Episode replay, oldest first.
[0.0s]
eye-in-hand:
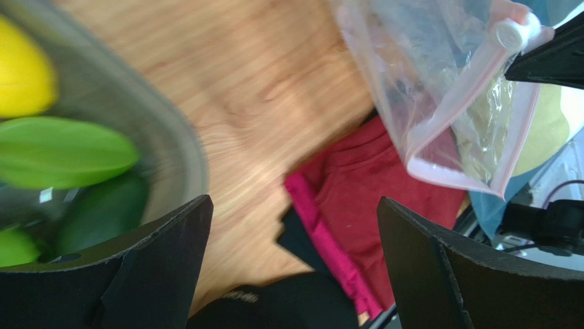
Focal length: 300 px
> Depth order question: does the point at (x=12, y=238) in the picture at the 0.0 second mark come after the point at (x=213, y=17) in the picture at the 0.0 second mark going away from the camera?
No
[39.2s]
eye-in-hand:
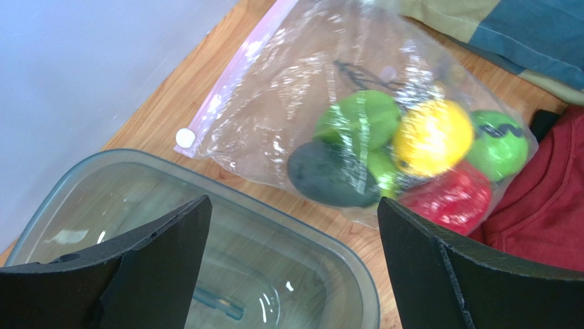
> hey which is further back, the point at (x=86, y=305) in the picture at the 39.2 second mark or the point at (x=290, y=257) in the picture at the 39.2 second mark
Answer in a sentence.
Comparing the point at (x=290, y=257) in the picture at the 39.2 second mark and the point at (x=86, y=305) in the picture at the 39.2 second mark, the more distant object is the point at (x=290, y=257) in the picture at the 39.2 second mark.
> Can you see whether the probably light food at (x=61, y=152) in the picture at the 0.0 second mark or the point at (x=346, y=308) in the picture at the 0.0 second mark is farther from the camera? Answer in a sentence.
Ranking the probably light food at (x=61, y=152) in the picture at the 0.0 second mark and the point at (x=346, y=308) in the picture at the 0.0 second mark by depth, the farther comes out as the point at (x=346, y=308) in the picture at the 0.0 second mark.
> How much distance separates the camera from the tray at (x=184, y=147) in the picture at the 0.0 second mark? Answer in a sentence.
The range from the camera to the tray at (x=184, y=147) in the picture at the 0.0 second mark is 241 millimetres.
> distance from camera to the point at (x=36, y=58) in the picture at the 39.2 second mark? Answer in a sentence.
Seen from the camera, the point at (x=36, y=58) in the picture at the 39.2 second mark lies at a depth of 263 millimetres.
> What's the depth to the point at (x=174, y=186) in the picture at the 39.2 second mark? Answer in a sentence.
The point at (x=174, y=186) in the picture at the 39.2 second mark has a depth from the camera of 386 millimetres.
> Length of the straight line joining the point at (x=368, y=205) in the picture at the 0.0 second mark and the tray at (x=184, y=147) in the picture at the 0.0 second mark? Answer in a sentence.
The 3D distance between the point at (x=368, y=205) in the picture at the 0.0 second mark and the tray at (x=184, y=147) in the picture at the 0.0 second mark comes to 236 millimetres.
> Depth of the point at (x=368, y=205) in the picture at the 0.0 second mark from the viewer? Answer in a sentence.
The range from the camera to the point at (x=368, y=205) in the picture at the 0.0 second mark is 375 millimetres.
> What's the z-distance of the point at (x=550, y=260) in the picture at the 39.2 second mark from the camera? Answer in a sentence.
The camera is separated from the point at (x=550, y=260) in the picture at the 39.2 second mark by 321 millimetres.
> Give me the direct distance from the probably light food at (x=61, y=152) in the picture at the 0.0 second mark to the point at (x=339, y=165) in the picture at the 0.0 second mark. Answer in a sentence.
A straight line from the probably light food at (x=61, y=152) in the picture at the 0.0 second mark to the point at (x=339, y=165) in the picture at the 0.0 second mark would be 271 millimetres long.
